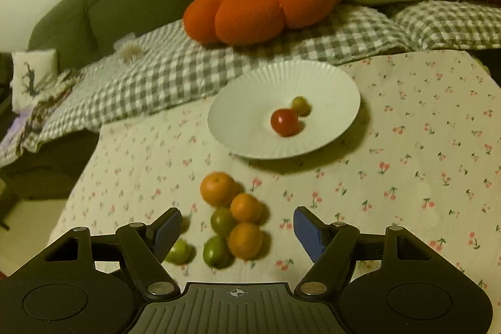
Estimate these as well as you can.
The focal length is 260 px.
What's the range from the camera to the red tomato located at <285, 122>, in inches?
12.6in
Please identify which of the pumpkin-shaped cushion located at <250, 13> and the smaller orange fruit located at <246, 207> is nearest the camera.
The smaller orange fruit
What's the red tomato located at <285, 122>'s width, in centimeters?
3.5cm
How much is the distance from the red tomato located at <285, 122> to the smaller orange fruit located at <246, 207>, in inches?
4.8in
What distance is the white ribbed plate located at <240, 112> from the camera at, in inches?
14.8in
